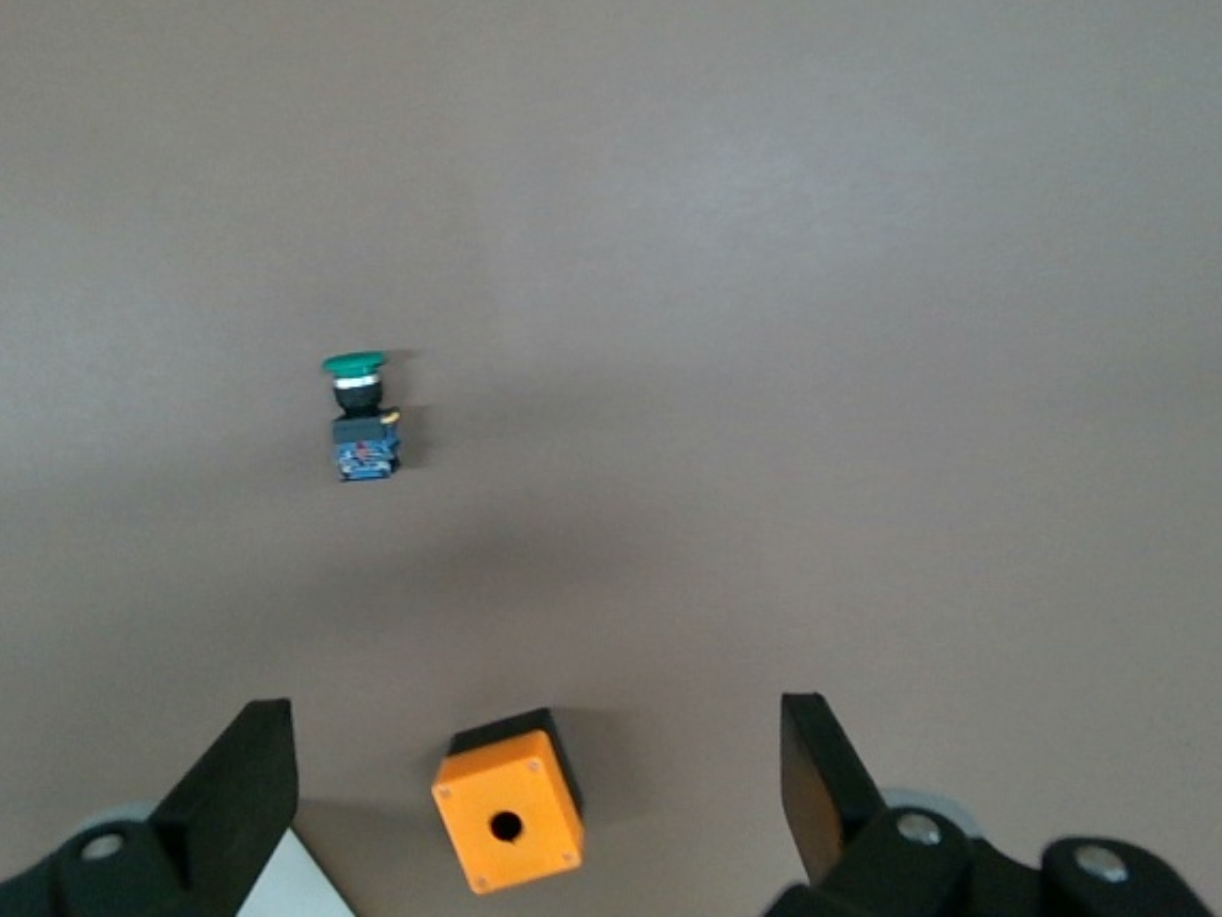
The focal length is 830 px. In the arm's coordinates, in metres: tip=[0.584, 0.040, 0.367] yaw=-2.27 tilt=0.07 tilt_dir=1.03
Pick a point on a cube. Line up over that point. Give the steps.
Cube: at (509, 802)
Where the gripper would land: (612, 426)
Offset right in the image ≈ -0.065 m
Offset up in the image ≈ -0.229 m
Image right, in the arm's axes = (cos(yaw), sin(yaw)) = (cos(-2.27), sin(-2.27)) = (-0.644, -0.765)
Image up, in the arm's axes = (-sin(yaw), cos(yaw)) = (0.765, -0.644)
Move = offset right * image right + offset up * image up = -0.065 * (-0.644, -0.765) + (-0.229) * (0.765, -0.644) = (-0.133, 0.197) m
Target = tip + move = (0.584, 0.040) + (-0.133, 0.197) = (0.451, 0.237) m
Distance to move = sqrt((-0.133)^2 + 0.197^2) = 0.238 m
Lined up to begin with (within 0.02 m)? 0.238 >= 0.02, so no
